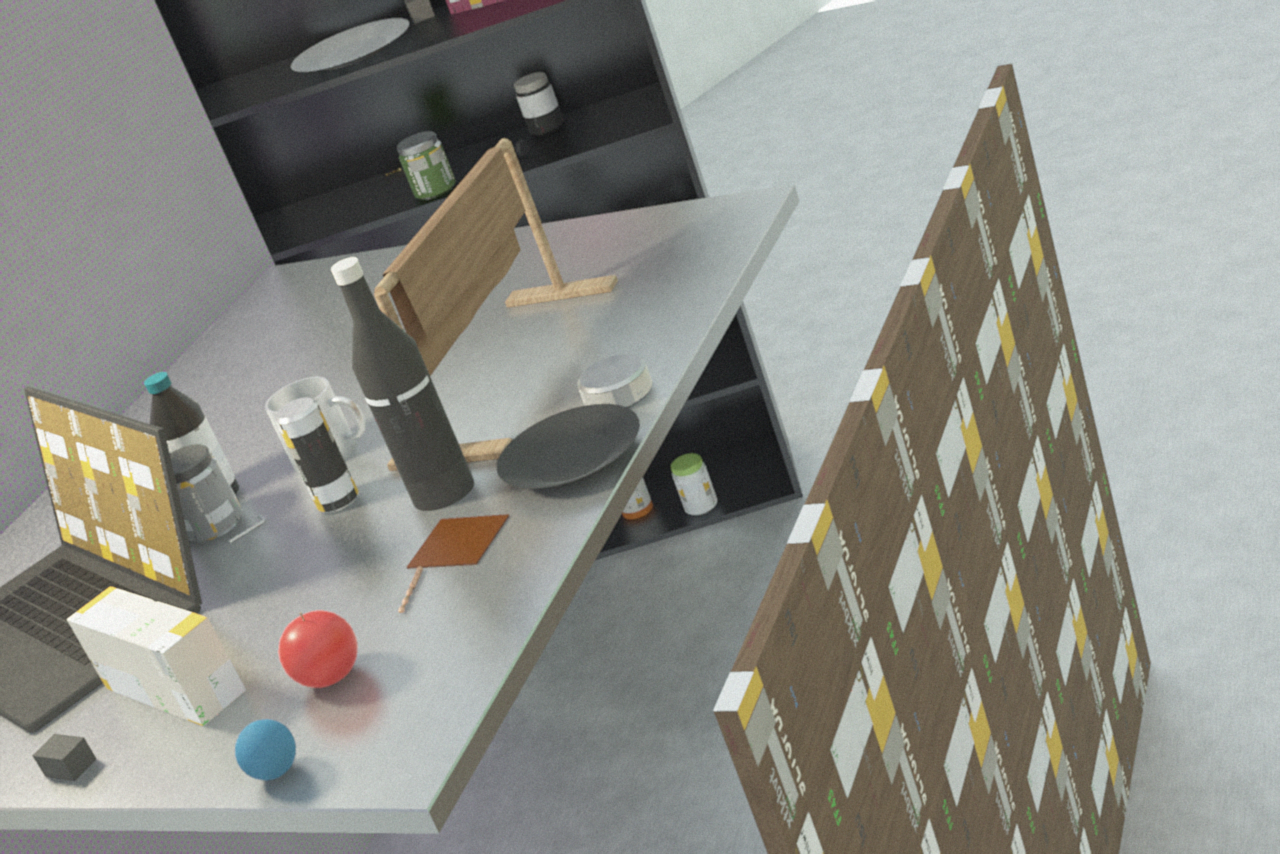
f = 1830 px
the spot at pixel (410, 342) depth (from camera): 2.02 meters
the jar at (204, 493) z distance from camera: 2.16 meters
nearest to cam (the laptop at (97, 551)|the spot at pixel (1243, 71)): the laptop at (97, 551)
